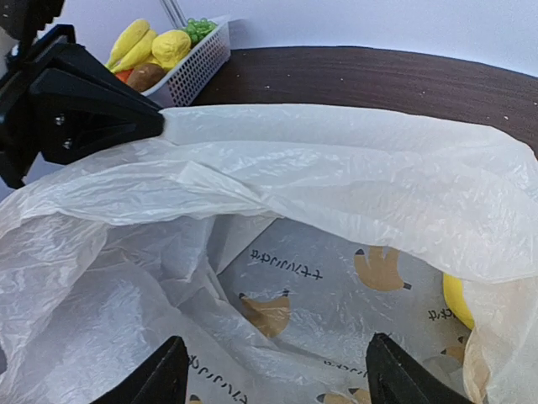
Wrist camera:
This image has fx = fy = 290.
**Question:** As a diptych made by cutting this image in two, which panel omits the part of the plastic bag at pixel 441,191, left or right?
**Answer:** left

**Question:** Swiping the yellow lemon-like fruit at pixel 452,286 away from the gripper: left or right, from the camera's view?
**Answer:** right

